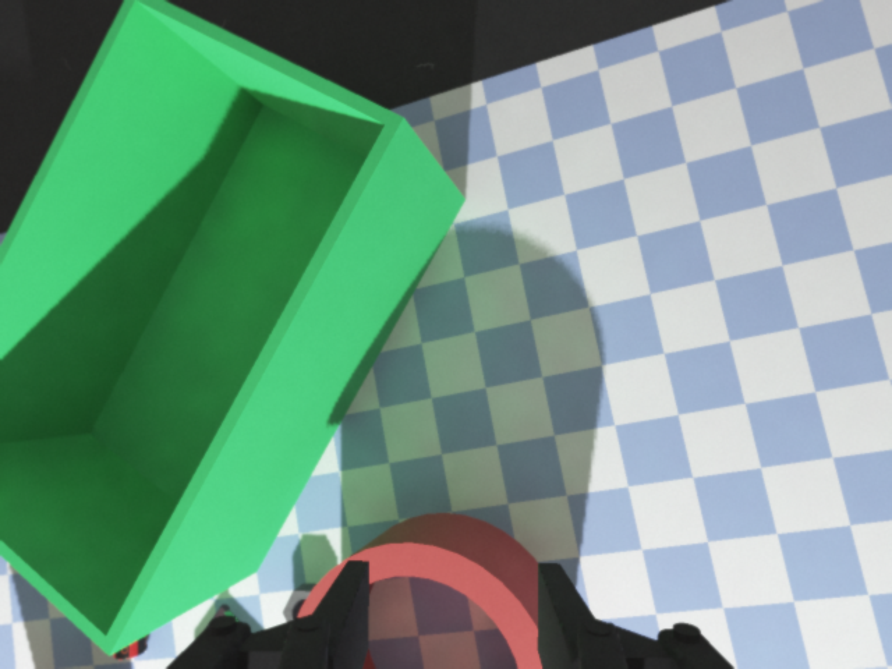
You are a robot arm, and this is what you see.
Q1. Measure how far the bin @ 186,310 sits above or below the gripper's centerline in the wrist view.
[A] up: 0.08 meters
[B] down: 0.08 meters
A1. [A]

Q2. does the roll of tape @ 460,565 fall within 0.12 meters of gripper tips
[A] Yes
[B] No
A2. [A]

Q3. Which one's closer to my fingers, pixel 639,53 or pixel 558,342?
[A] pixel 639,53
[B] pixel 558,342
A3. [B]

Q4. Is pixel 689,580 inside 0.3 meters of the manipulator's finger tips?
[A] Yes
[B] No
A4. [A]

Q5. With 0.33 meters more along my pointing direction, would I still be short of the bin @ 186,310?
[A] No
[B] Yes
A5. [A]

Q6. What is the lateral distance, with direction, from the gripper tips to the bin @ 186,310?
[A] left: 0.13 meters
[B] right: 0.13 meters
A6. [A]

